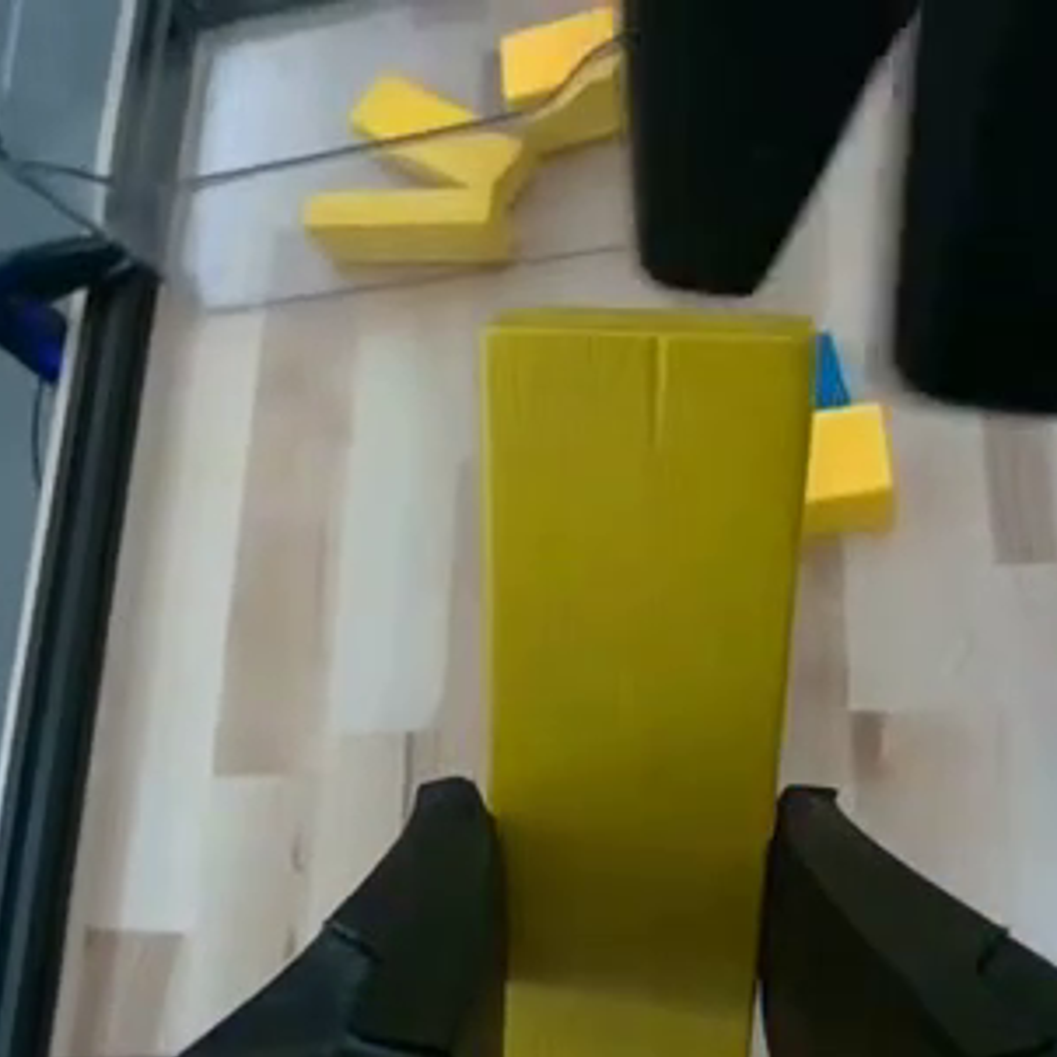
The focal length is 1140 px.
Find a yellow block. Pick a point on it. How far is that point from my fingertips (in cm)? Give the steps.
Where the fingertips would meet: pixel (643, 839), depth ≈ 11.0 cm
Yellow block: pixel (631, 715), depth ≈ 9.1 cm
Forward = object depth − fingertip depth = 9.1 − 11.0 = -1.9 cm
Right of the fingertips ≈ -0.3 cm
Down from the fingertips ≈ -1.3 cm
Straight-line distance = √(forward² + right² + down²) = √((-1.9)² + (-0.3)² + (-1.3)²) = 2.3 cm
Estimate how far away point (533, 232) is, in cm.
42.3
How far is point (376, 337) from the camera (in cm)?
43.4
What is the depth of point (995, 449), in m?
0.35
